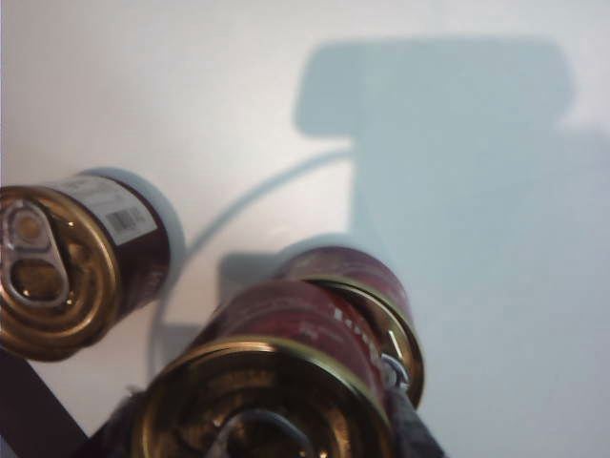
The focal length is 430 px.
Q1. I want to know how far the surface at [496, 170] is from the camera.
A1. 14 centimetres.

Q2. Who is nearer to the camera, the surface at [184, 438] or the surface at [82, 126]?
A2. The surface at [184, 438].

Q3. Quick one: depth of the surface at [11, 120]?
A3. 16 centimetres.

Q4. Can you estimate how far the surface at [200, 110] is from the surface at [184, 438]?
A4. 10 centimetres.

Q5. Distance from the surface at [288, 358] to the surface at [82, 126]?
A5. 12 centimetres.

